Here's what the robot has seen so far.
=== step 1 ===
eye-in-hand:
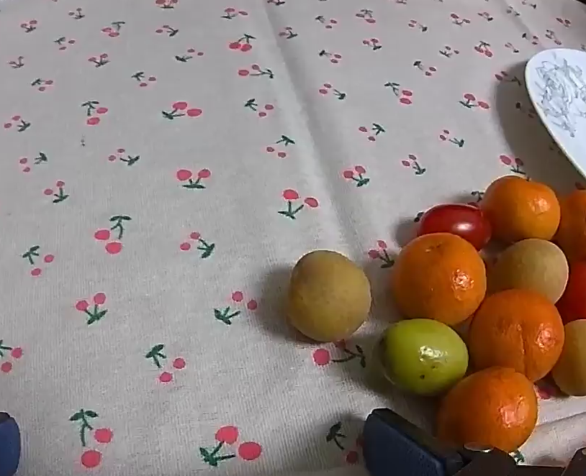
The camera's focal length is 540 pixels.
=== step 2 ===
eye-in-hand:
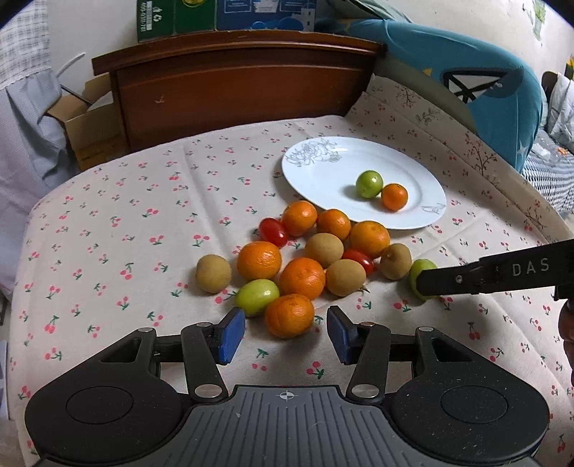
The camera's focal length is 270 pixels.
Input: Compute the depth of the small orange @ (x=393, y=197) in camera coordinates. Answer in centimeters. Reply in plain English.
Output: I'd say 25.9 cm.
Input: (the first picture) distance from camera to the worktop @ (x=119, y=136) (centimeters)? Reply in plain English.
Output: The worktop @ (x=119, y=136) sits about 22.9 cm away.
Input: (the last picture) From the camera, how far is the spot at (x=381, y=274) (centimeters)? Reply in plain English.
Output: Somewhere near 21.3 cm.
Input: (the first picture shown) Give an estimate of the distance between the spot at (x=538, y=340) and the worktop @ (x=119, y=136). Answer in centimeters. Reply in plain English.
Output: About 18.8 cm.
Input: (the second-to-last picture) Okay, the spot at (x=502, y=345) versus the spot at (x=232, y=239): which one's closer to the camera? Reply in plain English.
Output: The spot at (x=502, y=345) is closest.
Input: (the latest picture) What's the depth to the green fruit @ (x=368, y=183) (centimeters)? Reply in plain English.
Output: Depth: 26.8 cm.
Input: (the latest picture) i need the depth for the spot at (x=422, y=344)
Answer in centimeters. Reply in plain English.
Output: Roughly 7.9 cm from the viewpoint.
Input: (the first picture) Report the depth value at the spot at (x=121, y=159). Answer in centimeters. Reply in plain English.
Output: The depth is 22.0 cm.
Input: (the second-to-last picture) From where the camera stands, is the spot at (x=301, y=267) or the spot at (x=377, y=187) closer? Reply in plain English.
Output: Pretty sure it's the spot at (x=301, y=267).
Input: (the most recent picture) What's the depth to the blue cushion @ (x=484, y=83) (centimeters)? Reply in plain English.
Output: It's about 23.9 cm away.
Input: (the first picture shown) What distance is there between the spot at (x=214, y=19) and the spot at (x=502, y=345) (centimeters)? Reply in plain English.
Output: Looks like 24.1 cm.
